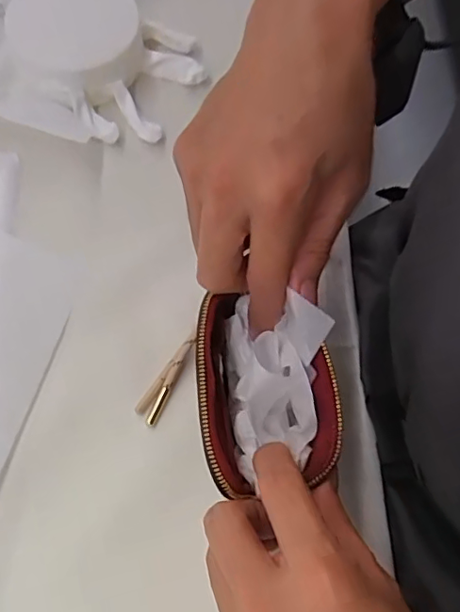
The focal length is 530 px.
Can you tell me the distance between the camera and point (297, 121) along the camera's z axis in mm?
221

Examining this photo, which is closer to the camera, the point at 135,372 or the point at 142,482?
the point at 142,482

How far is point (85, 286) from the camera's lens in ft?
1.12

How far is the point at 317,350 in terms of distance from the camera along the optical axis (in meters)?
0.25

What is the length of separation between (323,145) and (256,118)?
30 mm

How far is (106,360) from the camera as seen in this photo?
32.4 cm

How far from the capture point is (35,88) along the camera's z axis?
0.38m

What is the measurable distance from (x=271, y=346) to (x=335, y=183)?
78mm

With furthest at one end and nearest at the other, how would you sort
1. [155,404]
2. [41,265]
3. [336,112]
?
[41,265], [155,404], [336,112]

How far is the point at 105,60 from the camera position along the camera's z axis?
377mm

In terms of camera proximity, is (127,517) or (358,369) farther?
(358,369)

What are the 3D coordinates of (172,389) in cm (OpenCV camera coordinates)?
(-3.5, 5.2, 31.1)

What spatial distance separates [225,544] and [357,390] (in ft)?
0.54

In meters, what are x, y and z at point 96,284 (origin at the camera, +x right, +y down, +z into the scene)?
(-0.089, -0.011, 0.345)

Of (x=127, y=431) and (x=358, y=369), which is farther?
(x=358, y=369)

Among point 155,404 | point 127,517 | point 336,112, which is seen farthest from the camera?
point 155,404

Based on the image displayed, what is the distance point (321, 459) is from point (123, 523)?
0.12m

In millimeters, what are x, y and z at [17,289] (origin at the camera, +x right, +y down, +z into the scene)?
(-136, -8, 329)

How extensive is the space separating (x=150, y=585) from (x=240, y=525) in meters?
0.10

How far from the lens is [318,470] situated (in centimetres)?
24.1

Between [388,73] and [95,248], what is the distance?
0.20 metres

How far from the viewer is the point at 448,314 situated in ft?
0.68

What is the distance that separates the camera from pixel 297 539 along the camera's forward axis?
187mm
